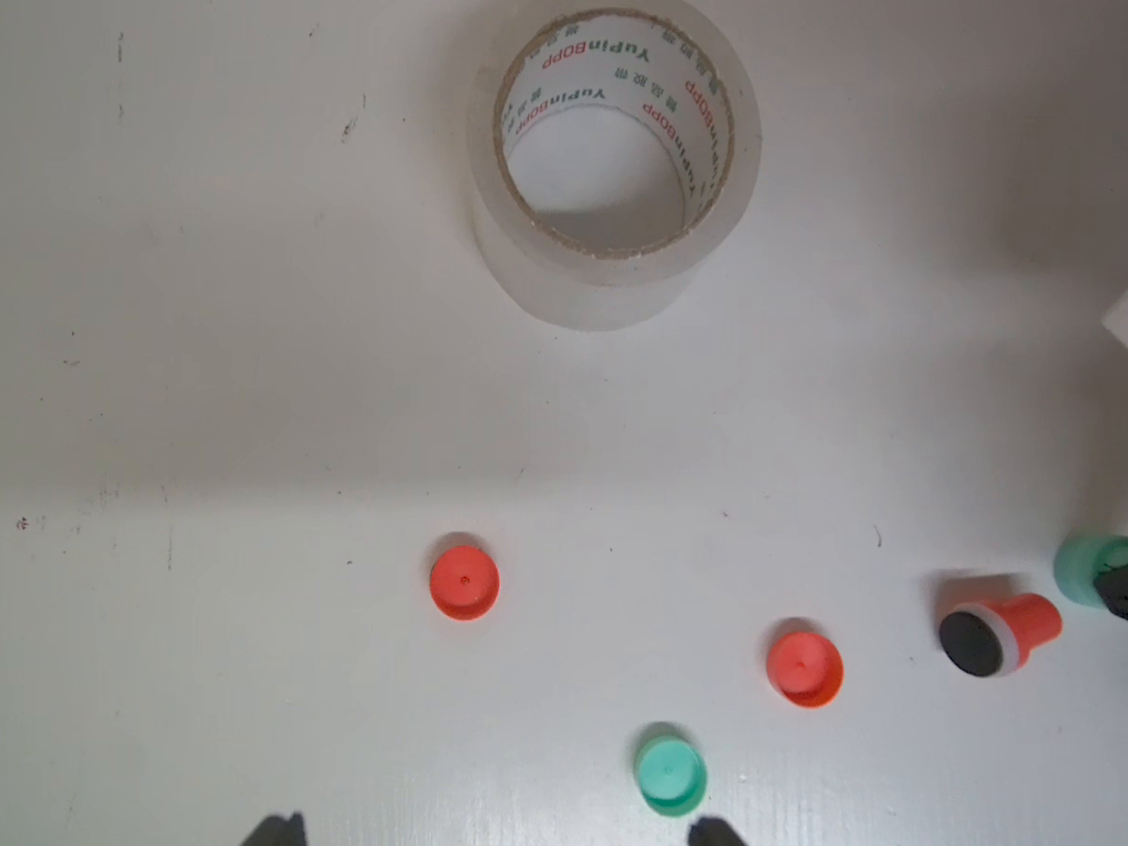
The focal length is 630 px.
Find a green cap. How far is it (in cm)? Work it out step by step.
Position in the image: (670, 767)
Edge pixels: (640, 788), (703, 760)
Size in the image = √((703 - 640)² + (788 - 760)²) = 69 px
Physical size ≈ 2.6 cm
Distance from the camera = focal length · physical size / size in the image = 630 · 2.6 / 69 = 23.7 cm
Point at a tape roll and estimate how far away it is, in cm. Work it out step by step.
Position in the image: (607, 43)
Edge pixels: (471, 166), (760, 141)
Size in the image = √((760 - 471)² + (166 - 141)²) = 290 px
Physical size ≈ 9.5 cm
Distance from the camera = focal length · physical size / size in the image = 630 · 9.5 / 290 = 20.6 cm
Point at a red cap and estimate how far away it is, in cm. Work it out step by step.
Position in the image: (464, 577)
Edge pixels: (439, 557), (490, 608)
Size in the image = √((490 - 439)² + (608 - 557)²) = 72 px
Physical size ≈ 2.7 cm
Distance from the camera = focal length · physical size / size in the image = 630 · 2.7 / 72 = 23.6 cm
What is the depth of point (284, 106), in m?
0.252
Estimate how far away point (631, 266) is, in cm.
20.3
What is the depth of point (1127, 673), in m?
0.244
